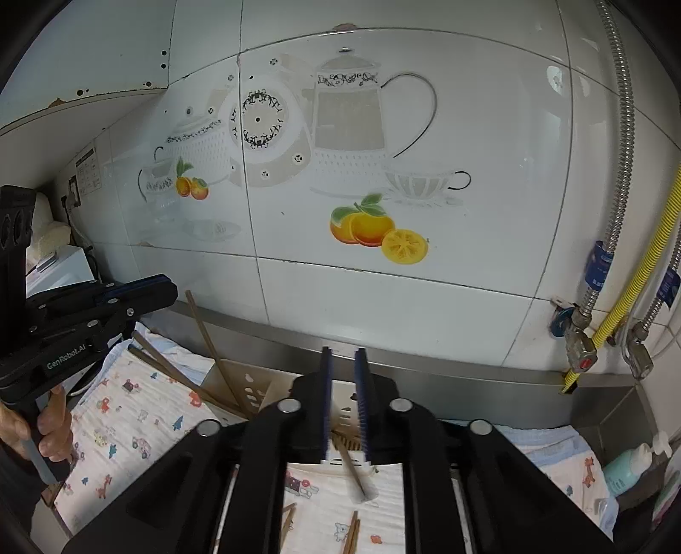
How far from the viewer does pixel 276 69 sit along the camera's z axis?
18.4cm

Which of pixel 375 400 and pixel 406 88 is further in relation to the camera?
pixel 406 88

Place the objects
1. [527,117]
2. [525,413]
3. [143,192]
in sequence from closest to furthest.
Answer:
[527,117], [525,413], [143,192]

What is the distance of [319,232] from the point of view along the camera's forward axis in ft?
0.89

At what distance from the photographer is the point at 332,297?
1.022 feet

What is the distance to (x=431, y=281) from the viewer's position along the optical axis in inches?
10.35

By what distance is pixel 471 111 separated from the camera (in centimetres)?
16.3

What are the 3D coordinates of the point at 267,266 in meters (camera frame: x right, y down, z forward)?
(-0.090, -0.029, 0.316)

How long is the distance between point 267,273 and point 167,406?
0.31 metres

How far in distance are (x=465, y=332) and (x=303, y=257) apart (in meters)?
0.21

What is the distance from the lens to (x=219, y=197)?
0.925ft

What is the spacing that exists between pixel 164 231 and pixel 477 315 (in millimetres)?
456

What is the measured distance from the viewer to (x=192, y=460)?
5.3cm

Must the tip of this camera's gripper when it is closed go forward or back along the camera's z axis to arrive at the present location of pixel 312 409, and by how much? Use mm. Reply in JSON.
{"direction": "back", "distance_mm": 49}

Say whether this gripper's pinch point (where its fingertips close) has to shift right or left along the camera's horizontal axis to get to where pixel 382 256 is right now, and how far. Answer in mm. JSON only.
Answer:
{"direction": "right", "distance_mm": 43}

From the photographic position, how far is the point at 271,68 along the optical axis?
0.603ft

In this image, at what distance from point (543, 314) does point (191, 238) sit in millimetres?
472

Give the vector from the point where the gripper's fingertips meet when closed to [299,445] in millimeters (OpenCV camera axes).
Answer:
(-13, 9, -63)

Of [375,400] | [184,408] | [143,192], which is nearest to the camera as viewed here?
[375,400]

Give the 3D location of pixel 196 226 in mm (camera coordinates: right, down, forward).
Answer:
(-198, -87, 317)

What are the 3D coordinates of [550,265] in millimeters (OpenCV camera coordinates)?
(217, -26, 206)

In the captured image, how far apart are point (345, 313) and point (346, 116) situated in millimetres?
220

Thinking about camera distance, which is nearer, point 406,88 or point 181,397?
point 406,88

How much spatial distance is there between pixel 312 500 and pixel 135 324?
20.94 inches

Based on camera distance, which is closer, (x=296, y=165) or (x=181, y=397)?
(x=296, y=165)

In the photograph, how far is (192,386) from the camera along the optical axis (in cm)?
21.9

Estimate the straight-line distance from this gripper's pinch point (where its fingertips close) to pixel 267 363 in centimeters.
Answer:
28.5
